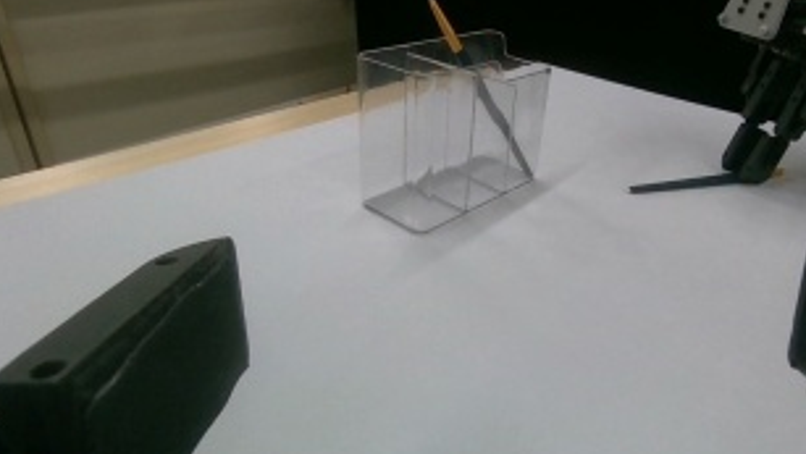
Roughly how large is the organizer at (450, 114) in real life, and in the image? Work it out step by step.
Physical size ≈ 11.4 cm
Opposite edges: (453, 54), (458, 216)
Size in pixels = sqrt((458 - 453)^2 + (216 - 54)^2) = 162 px
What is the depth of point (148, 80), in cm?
146.3
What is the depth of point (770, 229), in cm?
38.6
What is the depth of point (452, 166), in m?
0.349
